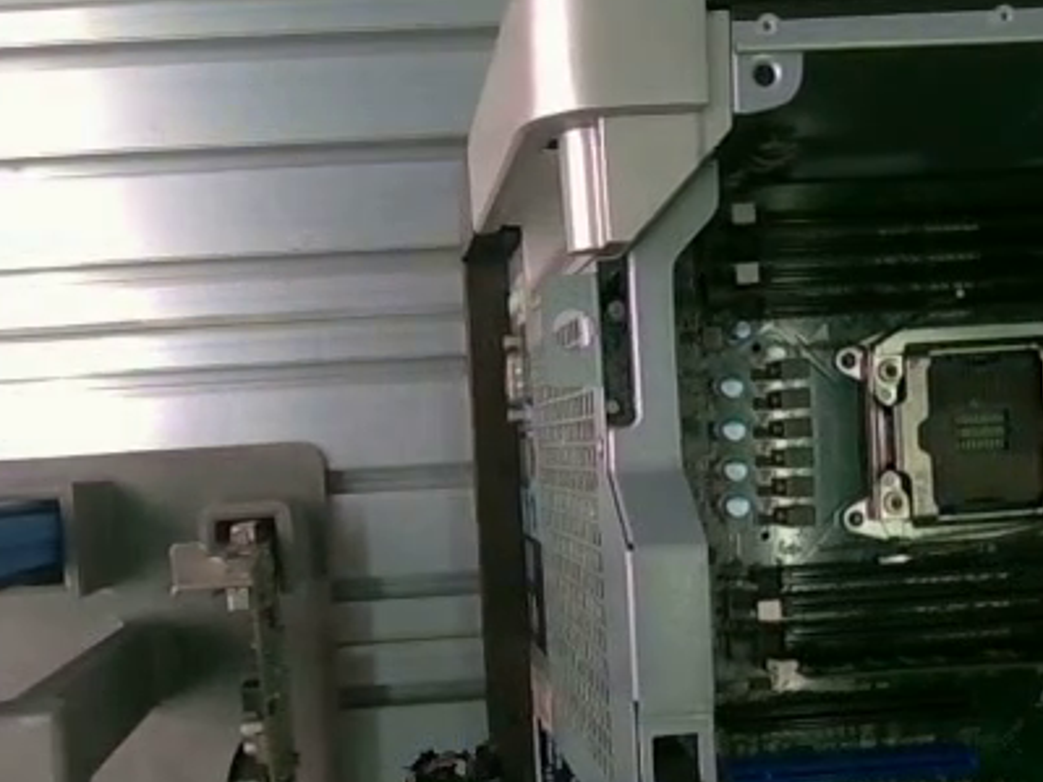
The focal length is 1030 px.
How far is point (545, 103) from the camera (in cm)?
21.1
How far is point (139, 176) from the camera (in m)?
0.370
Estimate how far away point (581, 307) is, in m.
0.224
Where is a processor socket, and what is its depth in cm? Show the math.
Location: (981, 414)
Edge pixels: (974, 325), (985, 534)
Span in the image = √((985 - 974)² + (534 - 325)²) = 209 px
Actual span ≈ 7.4 cm
Depth = focal length · actual span / span in the image = 1030 · 7.4 / 209 = 36.5 cm
